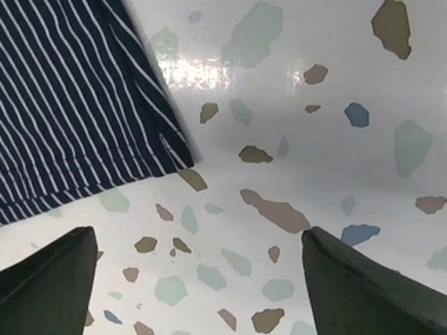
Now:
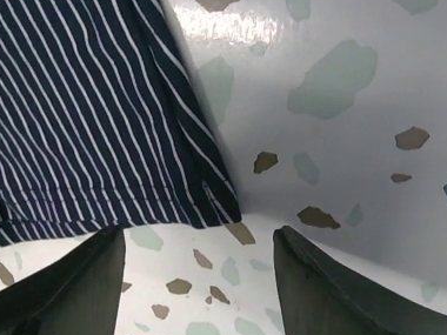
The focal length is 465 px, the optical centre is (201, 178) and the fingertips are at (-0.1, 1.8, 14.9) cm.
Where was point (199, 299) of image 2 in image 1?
[164, 253]
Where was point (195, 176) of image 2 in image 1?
[152, 129]
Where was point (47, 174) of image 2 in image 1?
[24, 153]
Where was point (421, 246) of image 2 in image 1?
[336, 165]
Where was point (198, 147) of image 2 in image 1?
[153, 104]
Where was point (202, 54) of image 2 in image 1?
[152, 27]
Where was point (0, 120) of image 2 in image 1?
out of view
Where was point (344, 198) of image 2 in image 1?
[272, 133]
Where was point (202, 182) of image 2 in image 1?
[159, 134]
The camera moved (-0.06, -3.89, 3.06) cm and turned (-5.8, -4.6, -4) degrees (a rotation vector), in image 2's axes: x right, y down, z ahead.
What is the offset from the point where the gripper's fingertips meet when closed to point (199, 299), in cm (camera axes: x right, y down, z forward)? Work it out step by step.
In image 1: (164, 253)
Lens distortion: small
Without the rotation = (164, 253) rotated by (5.8, 4.6, 4) degrees = (198, 204)
Parallax in y = 204 − 299 = -95 px
Pixels from centre = 204 − 178 = 26 px
Depth = (focal length × move down − pixels from centre × move ahead) ÷ parallax = (465 × (-3.89) − 26 × 3.06) ÷ (-95) = (-1808.85 − 79.56) ÷ (-95) = -1888.41 ÷ (-95) = 19.9 cm
Right of the camera = (x − centre x) × depth ÷ focal length = (199 − 201) × 19.9 ÷ 465 = -0.1 cm
Down from the camera = (y − centre y) × depth ÷ focal length = (299 − 178) × 19.9 ÷ 465 = 5.2 cm
From the fingertips = (right, down, depth) − fingertips = (-0.1, 5.2, 19.9) − (-0.1, 1.8, 14.9) = (0.0, 3.4, 5.0) cm
Would the fingertips close on that exact spot? no
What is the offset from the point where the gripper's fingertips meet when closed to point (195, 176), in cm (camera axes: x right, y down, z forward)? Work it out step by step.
In image 1: (152, 129)
Lens distortion: small
Without the rotation = (152, 129) rotated by (5.8, 4.6, 4) degrees = (194, 79)
Parallax in y = 79 − 176 = -97 px
Pixels from centre = 79 − 178 = -99 px
Depth = (focal length × move down − pixels from centre × move ahead) ÷ parallax = (465 × (-3.89) − (-99) × 3.06) ÷ (-97) = (-1808.85 − (-302.94)) ÷ (-97) = -1505.91 ÷ (-97) = 15.5 cm
Right of the camera = (x − centre x) × depth ÷ focal length = (195 − 201) × 15.5 ÷ 465 = -0.2 cm
Down from the camera = (y − centre y) × depth ÷ focal length = (176 − 178) × 15.5 ÷ 465 = -0.1 cm
From the fingertips = (right, down, depth) − fingertips = (-0.2, -0.1, 15.5) − (-0.1, 1.8, 14.9) = (-0.1, -1.9, 0.6) cm
Would the fingertips close on that exact spot? no
